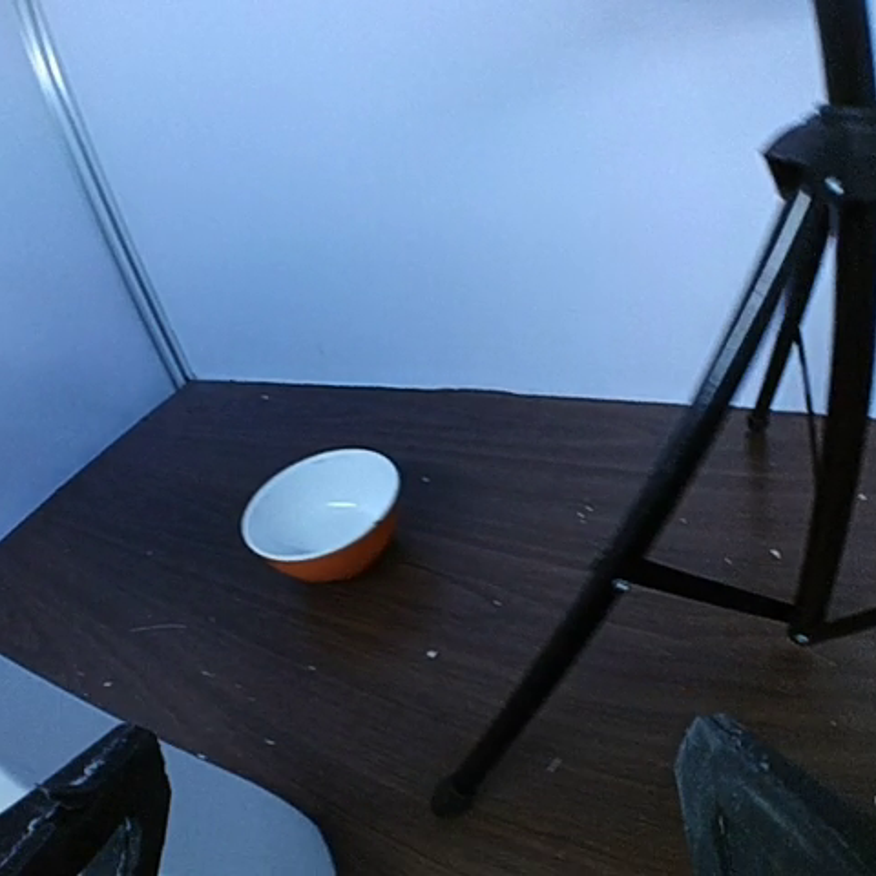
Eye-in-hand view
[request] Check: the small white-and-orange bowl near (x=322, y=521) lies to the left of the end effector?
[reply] yes
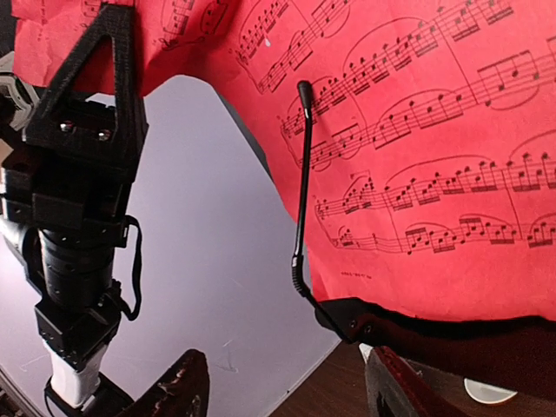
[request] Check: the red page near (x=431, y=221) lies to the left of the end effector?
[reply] no
